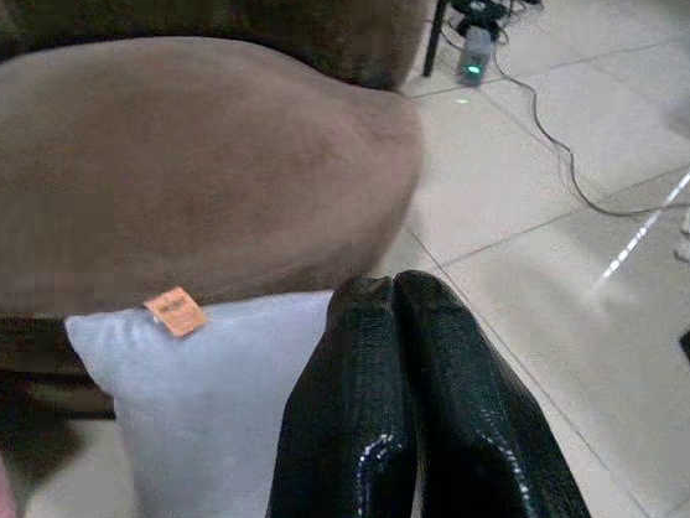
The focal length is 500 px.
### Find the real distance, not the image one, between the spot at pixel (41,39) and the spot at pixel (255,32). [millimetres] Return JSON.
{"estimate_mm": 328}

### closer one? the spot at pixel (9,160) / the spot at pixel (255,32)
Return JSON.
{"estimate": "spot at pixel (9,160)"}

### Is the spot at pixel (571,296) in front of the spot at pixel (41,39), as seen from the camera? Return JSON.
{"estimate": false}

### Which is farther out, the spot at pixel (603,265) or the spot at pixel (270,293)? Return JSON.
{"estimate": "spot at pixel (603,265)"}

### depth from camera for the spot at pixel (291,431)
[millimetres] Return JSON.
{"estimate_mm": 63}

